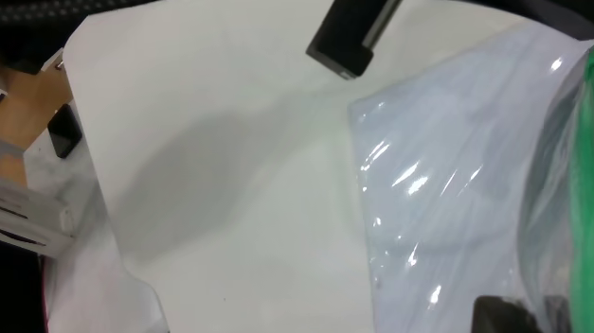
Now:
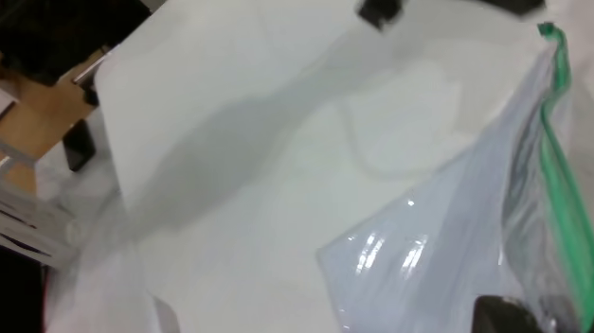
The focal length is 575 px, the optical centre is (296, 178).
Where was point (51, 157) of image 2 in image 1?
[38, 146]
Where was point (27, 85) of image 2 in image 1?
[13, 76]
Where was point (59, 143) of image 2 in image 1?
[45, 131]
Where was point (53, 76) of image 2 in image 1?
[35, 63]
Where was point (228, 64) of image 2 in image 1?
[197, 27]
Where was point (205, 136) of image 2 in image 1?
[177, 106]
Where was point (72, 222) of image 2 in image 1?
[65, 210]
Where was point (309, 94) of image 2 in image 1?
[282, 49]
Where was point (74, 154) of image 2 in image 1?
[60, 140]
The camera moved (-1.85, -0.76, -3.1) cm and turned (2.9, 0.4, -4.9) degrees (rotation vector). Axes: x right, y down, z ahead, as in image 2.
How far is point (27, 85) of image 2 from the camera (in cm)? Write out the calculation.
Match in image 1: (13, 76)
Lens distortion: small
With the camera's turn undone = (13, 76) rotated by (-2.9, -0.4, 4.9) degrees = (19, 82)
Disparity in x = 19 - 27 = -8 px, too small to triangulate
Depth by eye ~ 263.3 cm
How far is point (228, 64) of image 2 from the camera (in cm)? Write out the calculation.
Match in image 1: (197, 27)
Lens distortion: small
With the camera's turn undone = (197, 27) rotated by (-2.9, -0.4, 4.9) degrees = (206, 50)
Disparity in x = 206 - 228 = -22 px
Pixels from centre = 206 - 296 = -90 px
Depth = (focal length * move right - pixels from centre * move ahead) / disparity = (575 * (-1.85) - (-90) * (-3.1)) / (-22) = (-1063.75 - 279) / (-22) = -1342.75 / (-22) = 61.0 cm
